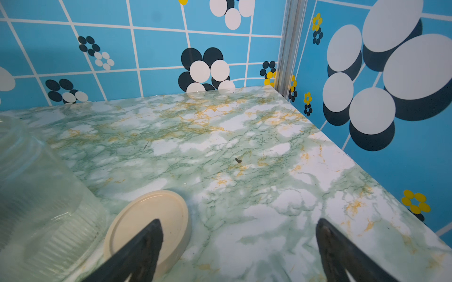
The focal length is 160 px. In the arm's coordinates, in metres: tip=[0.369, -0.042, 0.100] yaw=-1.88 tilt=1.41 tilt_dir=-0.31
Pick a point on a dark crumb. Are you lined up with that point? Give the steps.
Dark crumb: pixel (238, 160)
Where the gripper would land if lowered straight down: (233, 279)
Gap right in the picture ≈ 0.006 m
Gap up in the picture ≈ 0.146 m
Picture right, in the arm's axes = (cos(yaw), sin(yaw)) = (cos(-1.88), sin(-1.88)) = (-0.304, -0.953)
Picture up, in the arm's axes = (-sin(yaw), cos(yaw)) = (0.953, -0.304)
Move = gap right × picture right + gap up × picture up = 0.006 × (-0.304, -0.953) + 0.146 × (0.953, -0.304) = (0.137, -0.050) m
Goal = tip + move = (0.369, -0.042) + (0.137, -0.050) = (0.506, -0.092) m
Distance to move = √(0.137² + (-0.050)²) = 0.146 m
Lined up (within 0.02 m)? 0.146 ≥ 0.02, so no
